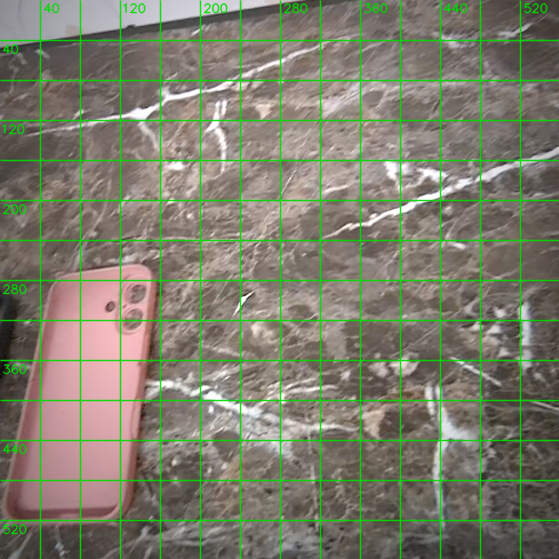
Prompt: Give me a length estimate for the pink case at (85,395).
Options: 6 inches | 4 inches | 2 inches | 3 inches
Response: 6 inches

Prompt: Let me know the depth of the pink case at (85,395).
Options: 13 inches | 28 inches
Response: 13 inches

